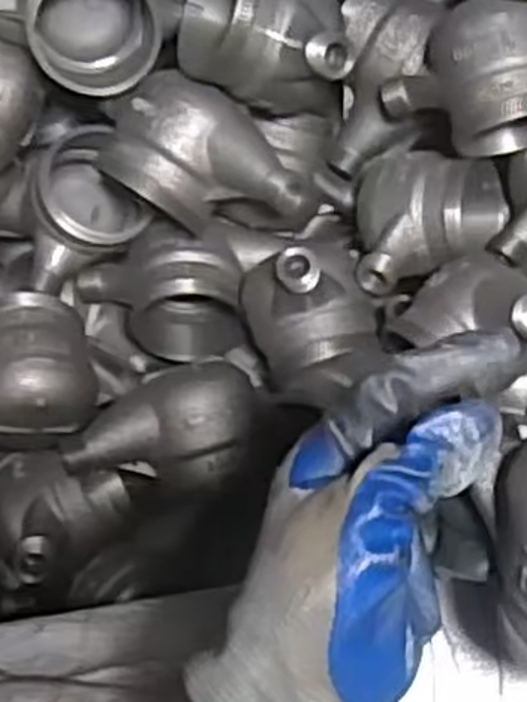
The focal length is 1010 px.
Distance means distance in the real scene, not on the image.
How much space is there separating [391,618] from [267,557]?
0.045 meters

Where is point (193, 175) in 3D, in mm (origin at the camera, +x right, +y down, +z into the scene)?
(-41, -105, 618)

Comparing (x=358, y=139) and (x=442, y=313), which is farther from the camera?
(x=358, y=139)

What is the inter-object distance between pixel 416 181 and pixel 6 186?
286mm

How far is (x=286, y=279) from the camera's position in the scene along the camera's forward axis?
599 mm

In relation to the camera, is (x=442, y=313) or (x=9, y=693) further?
(x=442, y=313)

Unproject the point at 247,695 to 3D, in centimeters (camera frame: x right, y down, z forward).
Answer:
(-0.5, 10.6, 31.1)

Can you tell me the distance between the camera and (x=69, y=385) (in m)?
0.655

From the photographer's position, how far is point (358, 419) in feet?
1.169

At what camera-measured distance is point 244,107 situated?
632mm

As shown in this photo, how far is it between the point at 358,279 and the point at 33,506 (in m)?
0.248

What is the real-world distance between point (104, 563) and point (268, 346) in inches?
6.65

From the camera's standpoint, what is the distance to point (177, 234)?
2.225 ft

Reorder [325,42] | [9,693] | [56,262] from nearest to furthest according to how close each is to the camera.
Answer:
[9,693] → [325,42] → [56,262]

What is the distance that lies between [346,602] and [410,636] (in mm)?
39

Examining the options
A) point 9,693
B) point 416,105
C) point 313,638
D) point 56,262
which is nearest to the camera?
point 313,638

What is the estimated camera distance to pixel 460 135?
0.592 meters

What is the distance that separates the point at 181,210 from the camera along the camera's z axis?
634 mm

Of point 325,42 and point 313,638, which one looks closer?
point 313,638

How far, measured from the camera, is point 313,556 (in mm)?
315

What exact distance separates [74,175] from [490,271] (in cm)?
32.0

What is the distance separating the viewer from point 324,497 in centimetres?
32.7

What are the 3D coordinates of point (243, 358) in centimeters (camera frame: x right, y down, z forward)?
(-1.4, 0.5, 72.0)
